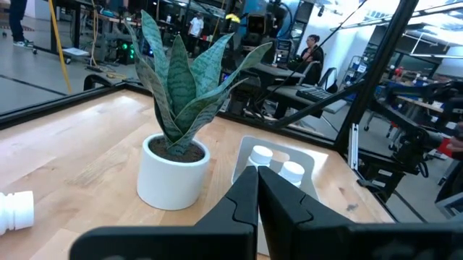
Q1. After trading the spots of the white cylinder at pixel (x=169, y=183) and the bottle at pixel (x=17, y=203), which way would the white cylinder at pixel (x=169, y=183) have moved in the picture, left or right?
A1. left

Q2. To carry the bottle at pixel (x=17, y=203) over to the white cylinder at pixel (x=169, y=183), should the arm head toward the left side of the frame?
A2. no

